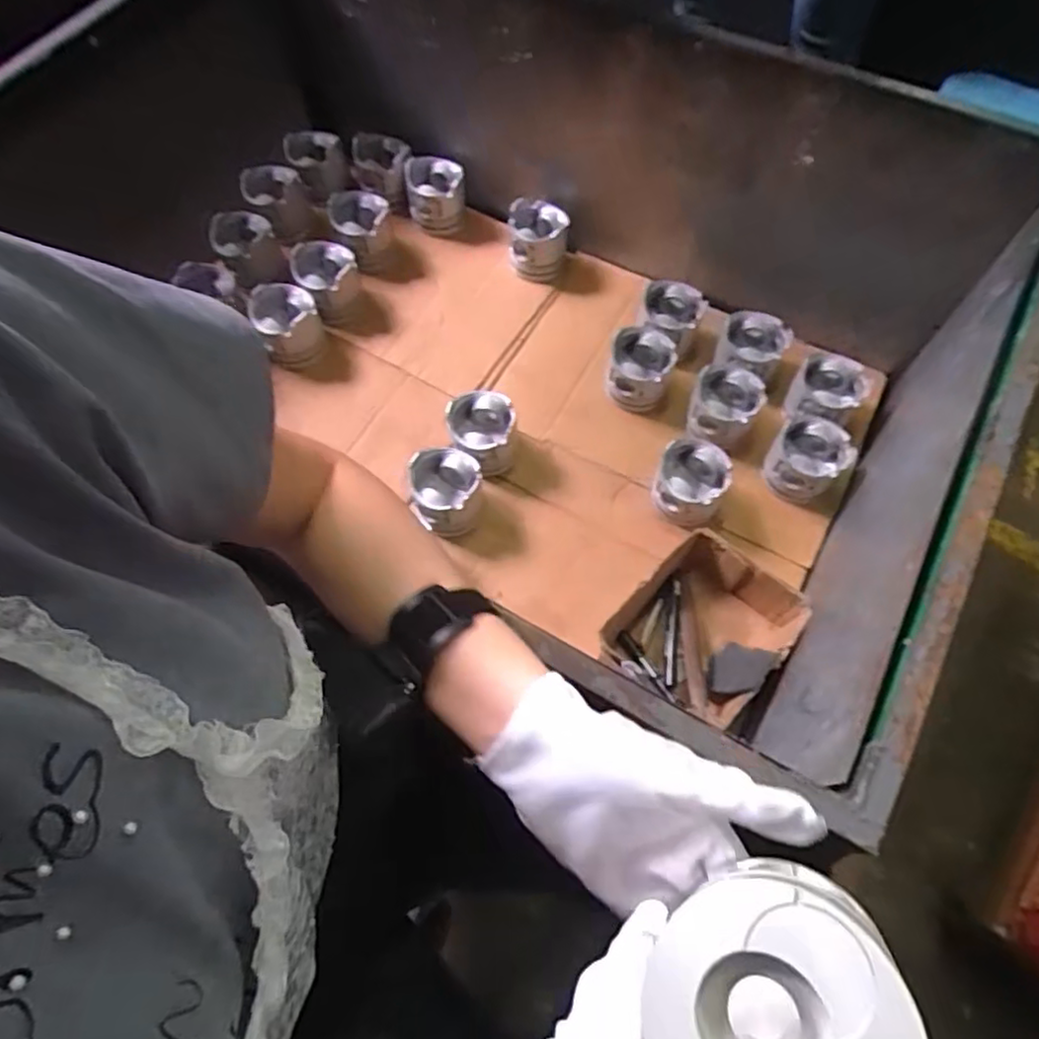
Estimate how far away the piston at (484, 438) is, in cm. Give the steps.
Endpoints: (484, 389), (485, 477)
Physical size ≈ 12.2 cm
Size in the image = √((485 − 484)² + (477 − 389)²) = 88 px
Focal length ≈ 660 px
Distance = focal length × physical size / size in the image = 660 × 12.2 / 88 = 91.5 cm
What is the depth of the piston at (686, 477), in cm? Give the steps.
Endpoints: (709, 442), (674, 524)
Physical size ≈ 12.3 cm
Size in the image = √((709 − 674)² + (524 − 442)²) = 89 px
Distance = focal length × physical size / size in the image = 660 × 12.3 / 89 = 91.2 cm
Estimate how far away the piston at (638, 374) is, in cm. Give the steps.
Endpoints: (641, 325), (641, 413)
Physical size ≈ 13.2 cm
Size in the image = 413 − 325 = 88 px
Distance = focal length × physical size / size in the image = 660 × 13.2 / 88 = 99.0 cm
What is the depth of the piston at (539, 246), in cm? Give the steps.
Endpoints: (539, 199), (539, 283)
Physical size ≈ 13.6 cm
Size in the image = 283 − 199 = 84 px
Distance = focal length × physical size / size in the image = 660 × 13.6 / 84 = 106.9 cm
